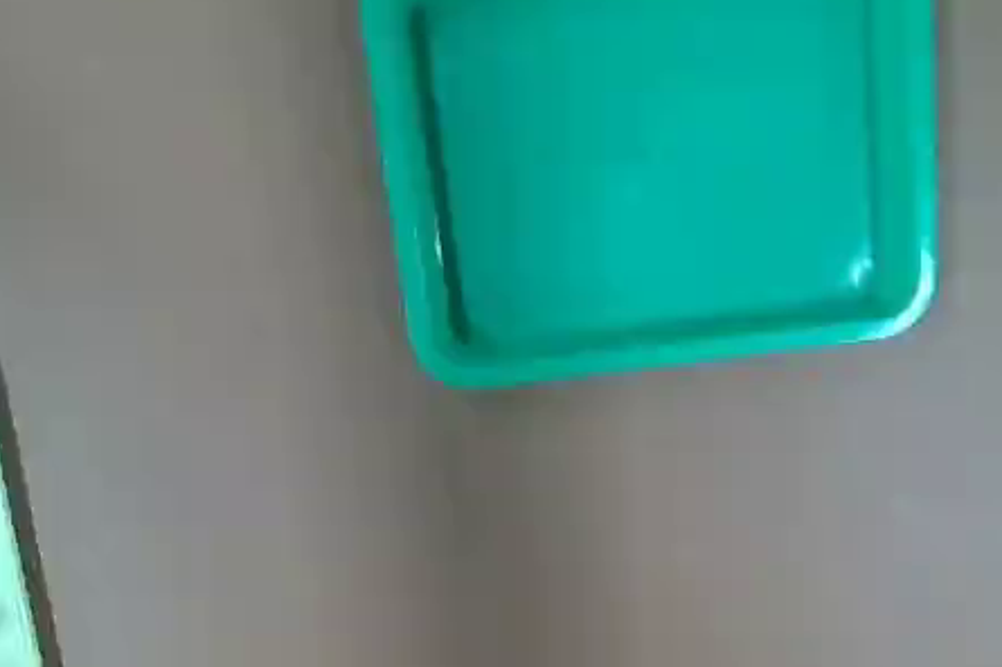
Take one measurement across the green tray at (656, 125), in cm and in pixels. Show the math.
Real size ~ 33.5 cm
Edge pixels: (385, 169), (933, 101)
Size in pixels = sqrt((933 - 385)**2 + (169 - 101)**2) = 552 px
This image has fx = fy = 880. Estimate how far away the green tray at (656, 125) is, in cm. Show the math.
Depth = focal length * real size / size in pixels = 880 * 33.5 / 552 = 53.4 cm
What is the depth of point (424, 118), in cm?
53.9
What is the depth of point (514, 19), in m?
0.533
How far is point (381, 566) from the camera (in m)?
0.608
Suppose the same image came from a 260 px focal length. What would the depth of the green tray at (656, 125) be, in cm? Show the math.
Depth = focal length * real size / size in pixels = 260 * 33.5 / 552 = 15.8 cm
